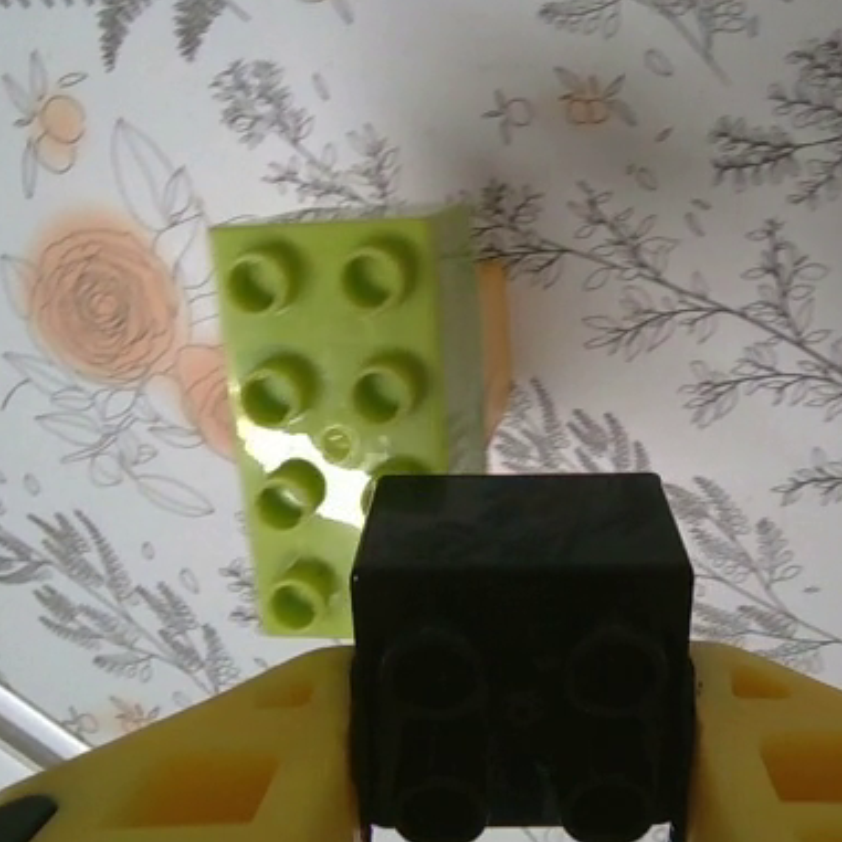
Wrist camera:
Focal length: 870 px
Prompt: If a flash went off at the camera, which object would its light reach first, the lime-green brick at column 337, row 365 or the black lego brick at column 520, row 595?
[1] the black lego brick
[2] the lime-green brick
Response: [1] the black lego brick

Prompt: True or false: from the camera, it is false that the lime-green brick at column 337, row 365 is right of the black lego brick at column 520, row 595?
[1] false
[2] true
Response: [2] true

Prompt: In an unmirrored copy of the camera image, which side of the black lego brick at column 520, row 595 would the lime-green brick at column 337, row 365 appear on: right or left?
[1] right
[2] left
Response: [2] left

